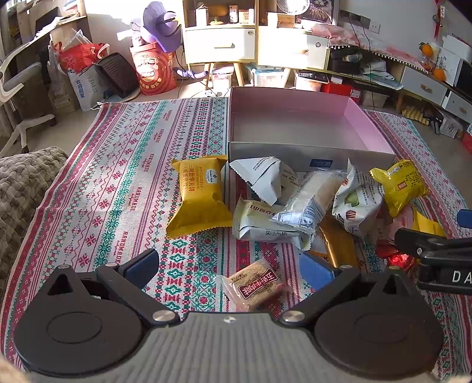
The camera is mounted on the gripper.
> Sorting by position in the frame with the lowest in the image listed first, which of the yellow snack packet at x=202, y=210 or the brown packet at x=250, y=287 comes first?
the brown packet
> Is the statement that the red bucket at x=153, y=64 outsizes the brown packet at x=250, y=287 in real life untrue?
no
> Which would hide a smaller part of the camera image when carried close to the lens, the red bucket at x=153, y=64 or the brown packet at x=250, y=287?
the brown packet
